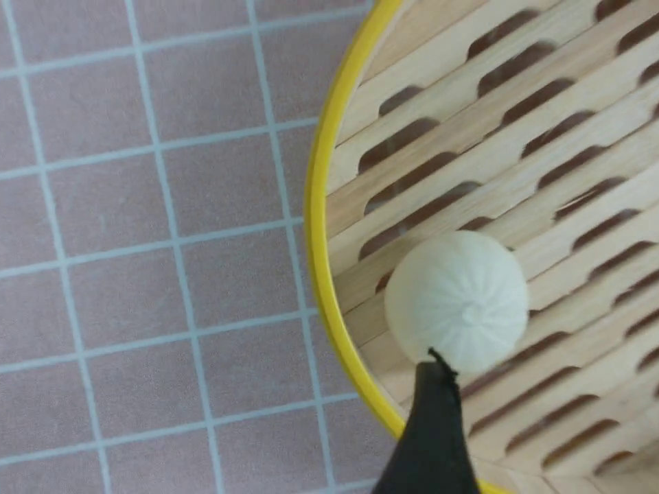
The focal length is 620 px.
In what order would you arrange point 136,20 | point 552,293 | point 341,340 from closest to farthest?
point 341,340 < point 552,293 < point 136,20

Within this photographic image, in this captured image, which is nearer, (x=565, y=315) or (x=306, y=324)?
(x=565, y=315)

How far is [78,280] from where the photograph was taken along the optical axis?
0.886 feet

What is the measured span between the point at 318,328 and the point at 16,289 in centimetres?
12.7

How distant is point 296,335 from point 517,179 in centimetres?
11.6

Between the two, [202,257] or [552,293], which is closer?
[552,293]

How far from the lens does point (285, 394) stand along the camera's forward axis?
27.3 cm

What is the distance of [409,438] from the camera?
0.090 meters

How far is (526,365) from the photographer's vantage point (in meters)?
0.230

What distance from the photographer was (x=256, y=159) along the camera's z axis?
0.870 feet

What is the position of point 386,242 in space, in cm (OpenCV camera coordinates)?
(2.1, -0.2, 22.4)

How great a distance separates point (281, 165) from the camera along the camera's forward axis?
0.871ft

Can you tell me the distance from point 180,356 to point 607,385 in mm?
175

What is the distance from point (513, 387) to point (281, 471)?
0.112 meters

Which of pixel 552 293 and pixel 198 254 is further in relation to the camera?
pixel 198 254

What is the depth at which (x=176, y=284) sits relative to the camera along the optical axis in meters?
0.270

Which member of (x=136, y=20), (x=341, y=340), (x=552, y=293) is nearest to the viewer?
(x=341, y=340)

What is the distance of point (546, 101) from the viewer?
0.720 feet

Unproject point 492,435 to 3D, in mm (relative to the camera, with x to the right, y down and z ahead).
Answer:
(62, 72, 232)

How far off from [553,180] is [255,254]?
12.6cm

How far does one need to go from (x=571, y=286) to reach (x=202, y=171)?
0.511 ft

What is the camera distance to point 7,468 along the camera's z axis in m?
0.275

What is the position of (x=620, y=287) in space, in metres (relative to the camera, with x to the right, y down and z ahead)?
(0.109, 0.015, 0.226)
